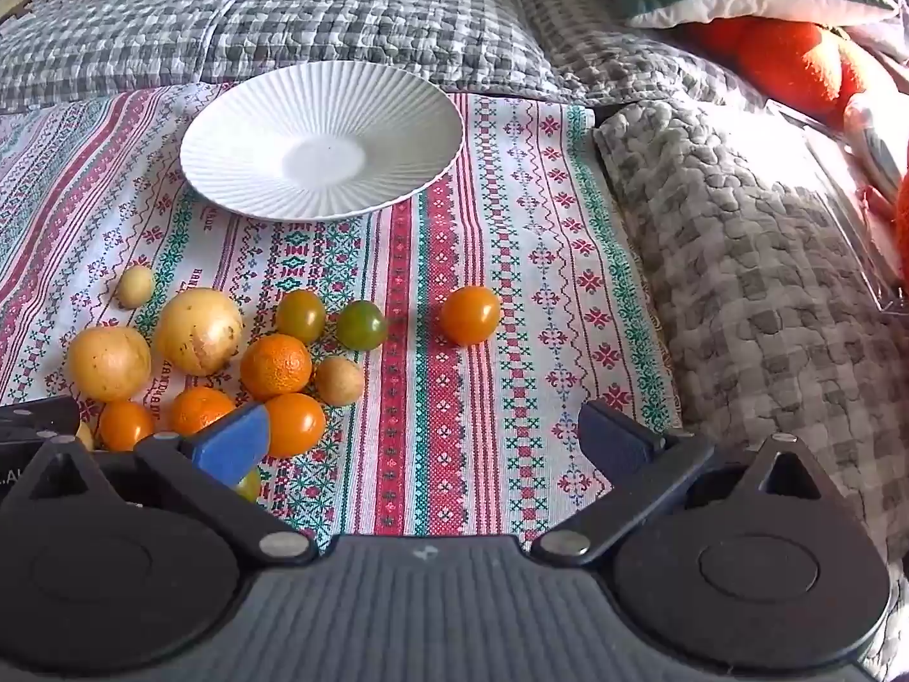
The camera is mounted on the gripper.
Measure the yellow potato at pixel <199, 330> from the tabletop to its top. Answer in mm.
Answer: Roughly 31 mm.
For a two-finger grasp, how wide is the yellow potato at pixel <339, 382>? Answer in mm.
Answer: Roughly 25 mm.
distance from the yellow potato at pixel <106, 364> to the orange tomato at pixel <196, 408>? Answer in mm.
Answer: Roughly 57 mm.
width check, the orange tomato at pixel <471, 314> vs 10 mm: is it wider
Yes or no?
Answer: Yes.
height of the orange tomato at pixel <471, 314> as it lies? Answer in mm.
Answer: Roughly 23 mm.
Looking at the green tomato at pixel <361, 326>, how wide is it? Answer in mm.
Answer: Roughly 27 mm.
